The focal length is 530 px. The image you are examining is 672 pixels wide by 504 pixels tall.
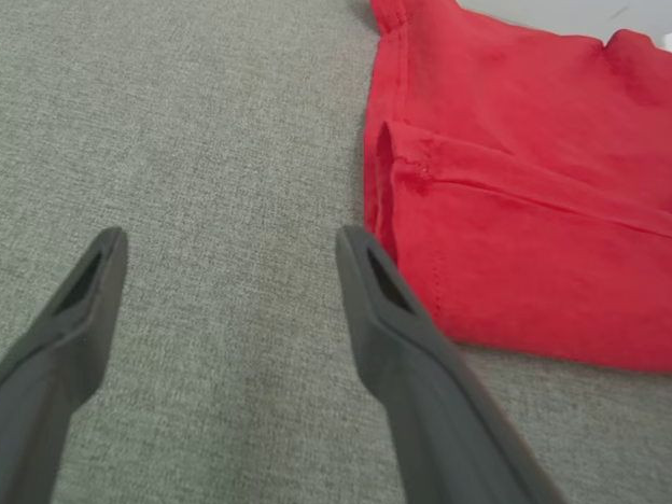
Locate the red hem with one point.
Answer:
(613, 186)

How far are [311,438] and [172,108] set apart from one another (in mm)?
128

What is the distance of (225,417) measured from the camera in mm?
139

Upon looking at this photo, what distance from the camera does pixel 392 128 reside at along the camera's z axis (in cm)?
18.2

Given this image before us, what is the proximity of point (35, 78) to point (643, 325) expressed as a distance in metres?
0.228

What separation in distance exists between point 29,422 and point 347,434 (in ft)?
0.322

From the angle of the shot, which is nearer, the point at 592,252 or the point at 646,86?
the point at 592,252

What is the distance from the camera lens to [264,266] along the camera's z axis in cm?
16.5

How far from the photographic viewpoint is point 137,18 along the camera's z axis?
0.228m

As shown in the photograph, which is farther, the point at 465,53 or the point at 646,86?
the point at 646,86

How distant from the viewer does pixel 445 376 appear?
76 mm

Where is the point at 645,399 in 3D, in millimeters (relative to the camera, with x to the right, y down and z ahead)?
(93, 44, 186)

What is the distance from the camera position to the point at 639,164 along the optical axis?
0.256 meters

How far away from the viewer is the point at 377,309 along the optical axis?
85 millimetres

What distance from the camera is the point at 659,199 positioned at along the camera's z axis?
234 mm

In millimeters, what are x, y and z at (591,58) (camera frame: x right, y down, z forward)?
(150, -115, 335)

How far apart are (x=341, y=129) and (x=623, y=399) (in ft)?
0.424

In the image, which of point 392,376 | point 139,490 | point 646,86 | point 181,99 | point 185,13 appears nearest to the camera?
point 392,376
